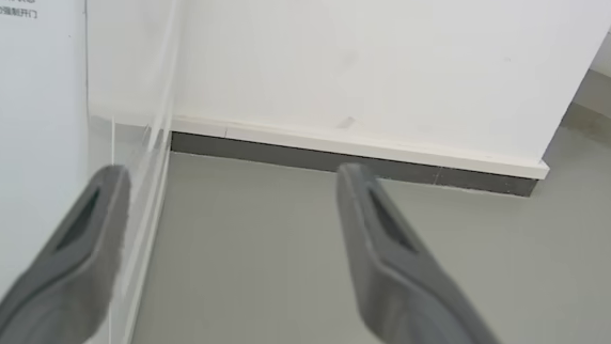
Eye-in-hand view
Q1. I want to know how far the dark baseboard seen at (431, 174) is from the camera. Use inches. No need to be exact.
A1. I'd estimate 40 in.

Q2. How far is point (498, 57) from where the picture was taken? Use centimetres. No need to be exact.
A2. Roughly 90 cm from the viewpoint.

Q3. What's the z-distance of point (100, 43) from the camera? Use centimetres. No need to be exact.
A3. The camera is 25 cm from point (100, 43).

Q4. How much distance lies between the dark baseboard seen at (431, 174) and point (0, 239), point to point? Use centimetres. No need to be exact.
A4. approx 84 cm

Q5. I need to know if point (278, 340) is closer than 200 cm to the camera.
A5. Yes

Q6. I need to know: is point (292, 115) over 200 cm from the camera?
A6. No

